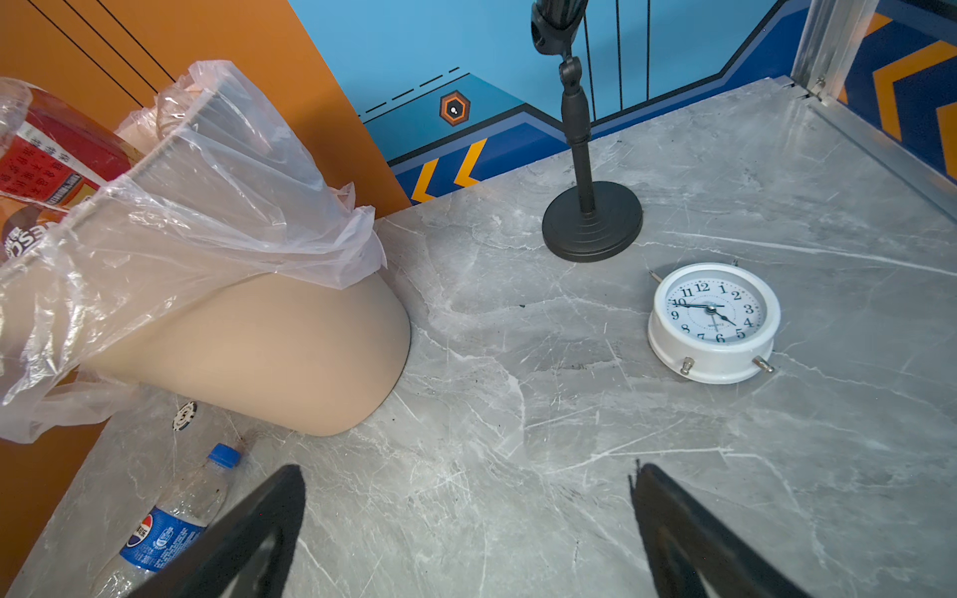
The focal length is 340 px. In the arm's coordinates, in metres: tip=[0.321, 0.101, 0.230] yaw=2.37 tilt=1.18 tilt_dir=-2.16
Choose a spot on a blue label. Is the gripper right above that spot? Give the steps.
Blue label: pixel (164, 534)
Going straight down, the gripper lands at: (577, 541)
Error right in the image ≈ -0.399 m
Error up in the image ≈ 0.013 m
Image right, in the arm's axes = (cos(yaw), sin(yaw)) = (cos(2.37), sin(2.37)) = (-0.717, 0.697)
Image up, in the arm's axes = (-sin(yaw), cos(yaw)) = (-0.697, -0.717)
Move = error right × image right + error up × image up = -0.399 × (-0.717, 0.697) + 0.013 × (-0.697, -0.717) = (0.277, -0.287) m
Goal = tip + move = (0.321, 0.101) + (0.277, -0.287) = (0.598, -0.186) m
Length of the move = √(0.277² + (-0.287)²) = 0.399 m
Lined up (within 0.02 m)? 0.399 ≥ 0.02, so no
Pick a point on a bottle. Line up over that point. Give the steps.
Bottle: pixel (184, 512)
Going straight down, the gripper lands at: (577, 541)
Error right in the image ≈ -0.389 m
Error up in the image ≈ 0.032 m
Image right, in the arm's axes = (cos(yaw), sin(yaw)) = (cos(2.37), sin(2.37)) = (-0.717, 0.697)
Image up, in the arm's axes = (-sin(yaw), cos(yaw)) = (-0.697, -0.717)
Move = error right × image right + error up × image up = -0.389 × (-0.717, 0.697) + 0.032 × (-0.697, -0.717) = (0.257, -0.294) m
Goal = tip + move = (0.321, 0.101) + (0.257, -0.294) = (0.578, -0.193) m
Length of the move = √(0.257² + (-0.294)²) = 0.390 m
Lined up already (within 0.02 m)? 0.390 ≥ 0.02, so no
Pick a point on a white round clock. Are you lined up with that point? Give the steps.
White round clock: pixel (716, 312)
Going straight down, the gripper lands at: (577, 541)
Error right in the image ≈ 0.141 m
Error up in the image ≈ 0.132 m
Image right, in the arm's axes = (cos(yaw), sin(yaw)) = (cos(2.37), sin(2.37)) = (-0.717, 0.697)
Image up, in the arm's axes = (-sin(yaw), cos(yaw)) = (-0.697, -0.717)
Move = error right × image right + error up × image up = 0.141 × (-0.717, 0.697) + 0.132 × (-0.697, -0.717) = (-0.193, 0.004) m
Goal = tip + move = (0.321, 0.101) + (-0.193, 0.004) = (0.128, 0.105) m
Length of the move = √((-0.193)² + 0.004²) = 0.193 m
Lined up (within 0.02 m)? 0.193 ≥ 0.02, so no
